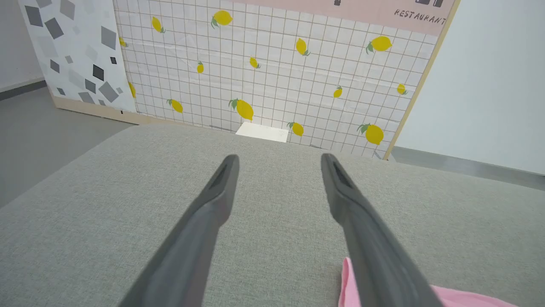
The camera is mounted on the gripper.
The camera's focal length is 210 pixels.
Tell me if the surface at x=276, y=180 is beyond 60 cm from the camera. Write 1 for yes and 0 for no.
0
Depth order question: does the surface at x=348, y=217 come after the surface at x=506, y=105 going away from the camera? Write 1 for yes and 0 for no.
0
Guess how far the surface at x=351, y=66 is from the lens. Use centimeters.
74.6 cm
